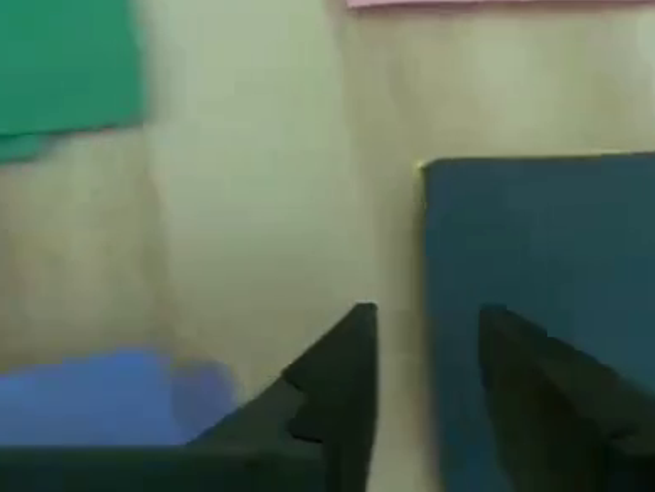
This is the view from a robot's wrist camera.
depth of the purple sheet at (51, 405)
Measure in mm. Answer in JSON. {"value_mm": 107}
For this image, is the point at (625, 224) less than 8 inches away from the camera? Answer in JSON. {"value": true}
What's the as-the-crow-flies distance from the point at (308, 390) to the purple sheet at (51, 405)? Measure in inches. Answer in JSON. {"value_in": 2.5}
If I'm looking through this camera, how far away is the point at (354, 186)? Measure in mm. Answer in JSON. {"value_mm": 124}
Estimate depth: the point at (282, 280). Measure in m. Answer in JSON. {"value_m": 0.119}
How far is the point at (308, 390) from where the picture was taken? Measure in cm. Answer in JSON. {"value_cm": 7.0}
